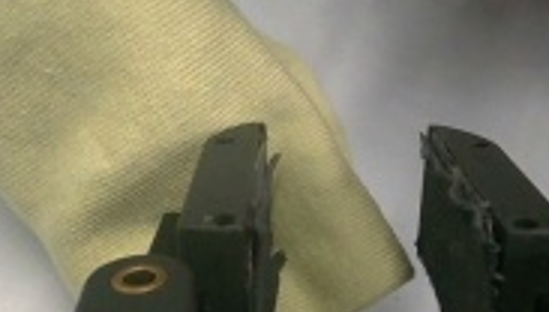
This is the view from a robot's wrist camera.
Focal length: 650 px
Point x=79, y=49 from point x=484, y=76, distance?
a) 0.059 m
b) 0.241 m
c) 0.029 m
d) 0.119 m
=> d)
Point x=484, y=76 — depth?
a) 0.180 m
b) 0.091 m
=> a)
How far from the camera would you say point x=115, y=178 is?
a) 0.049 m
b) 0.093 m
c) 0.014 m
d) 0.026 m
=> b)
